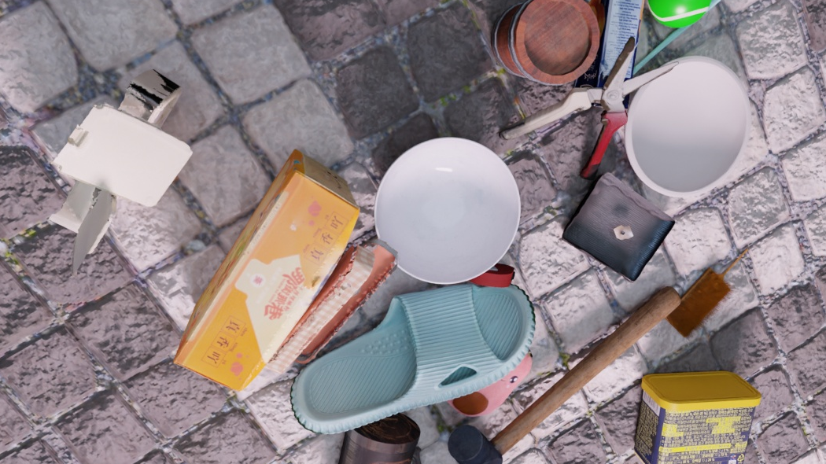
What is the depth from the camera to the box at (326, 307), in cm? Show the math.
Edges: (385, 243), (269, 370)
Actual size across the line of sight ≈ 16.9 cm
Size in the image = sqrt((385 - 269)^2 + (370 - 243)^2) = 172 px
Focal length ≈ 720 px
Depth = focal length * actual size / size in the image = 720 * 16.9 / 172 = 70.7 cm
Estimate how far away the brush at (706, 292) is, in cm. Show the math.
Edges: (745, 248), (675, 329)
Actual size across the line of sight ≈ 13.0 cm
Size in the image = sqrt((745 - 675)^2 + (329 - 248)^2) = 107 px
Depth = focal length * actual size / size in the image = 720 * 13.0 / 107 = 87.5 cm
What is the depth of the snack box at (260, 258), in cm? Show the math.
Edges: (334, 172), (205, 377)
Actual size across the line of sight ≈ 22.5 cm
Size in the image = sqrt((334 - 205)^2 + (377 - 172)^2) = 242 px
Depth = focal length * actual size / size in the image = 720 * 22.5 / 242 = 66.9 cm
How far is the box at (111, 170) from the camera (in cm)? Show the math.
Edges: (154, 70), (72, 271)
Actual size across the line of sight ≈ 18.0 cm
Size in the image = sqrt((154 - 72)^2 + (271 - 70)^2) = 217 px
Depth = focal length * actual size / size in the image = 720 * 18.0 / 217 = 59.7 cm
